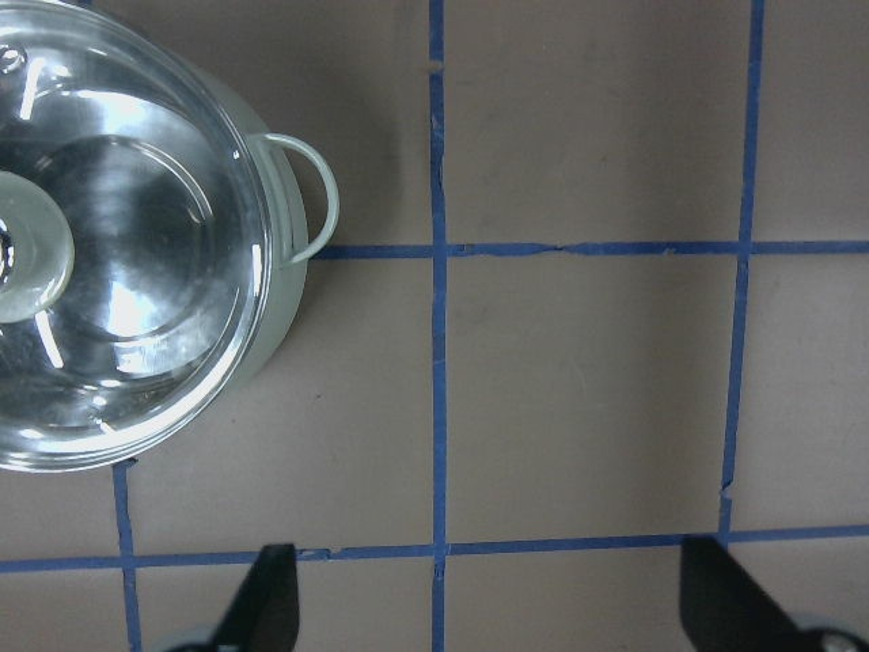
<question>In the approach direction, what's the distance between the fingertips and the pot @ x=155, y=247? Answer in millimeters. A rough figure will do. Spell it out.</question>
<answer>Two hundred sixty-eight millimetres.</answer>
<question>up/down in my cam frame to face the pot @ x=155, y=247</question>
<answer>Up.</answer>
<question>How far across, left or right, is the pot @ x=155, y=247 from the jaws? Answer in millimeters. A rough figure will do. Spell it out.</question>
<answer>Two hundred one millimetres left.</answer>
